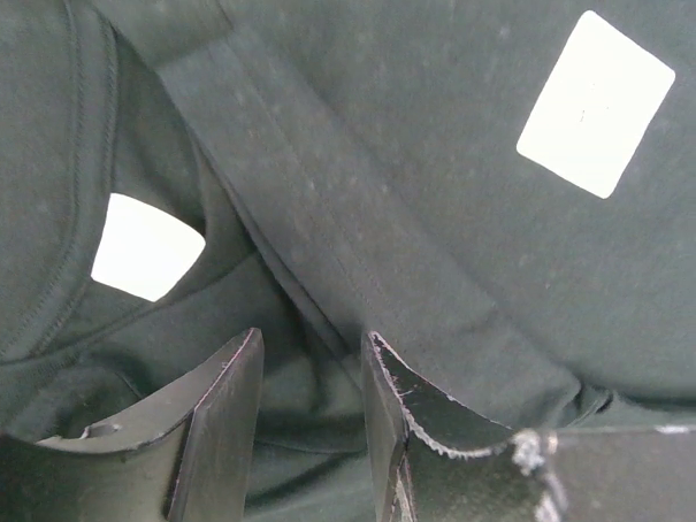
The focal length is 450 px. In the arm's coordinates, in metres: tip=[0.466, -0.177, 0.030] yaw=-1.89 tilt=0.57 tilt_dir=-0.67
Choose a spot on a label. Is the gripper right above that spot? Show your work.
Label: at (607, 86)
Where the gripper would land: (306, 328)
Offset right in the picture ≈ 0.112 m
Offset up in the picture ≈ 0.081 m
Picture right, in the arm's axes = (cos(yaw), sin(yaw)) = (cos(-1.89), sin(-1.89)) = (-0.314, -0.949)
Picture up, in the arm's axes = (-sin(yaw), cos(yaw)) = (0.949, -0.314)
Move = offset right × picture right + offset up × picture up = 0.112 × (-0.314, -0.949) + 0.081 × (0.949, -0.314) = (0.042, -0.132) m
New position = tip + move = (0.466, -0.177) + (0.042, -0.132) = (0.508, -0.309) m
Distance to move = √(0.042² + (-0.132)²) = 0.139 m
Lined up (within 0.02 m)? 0.139 ≥ 0.02, so no
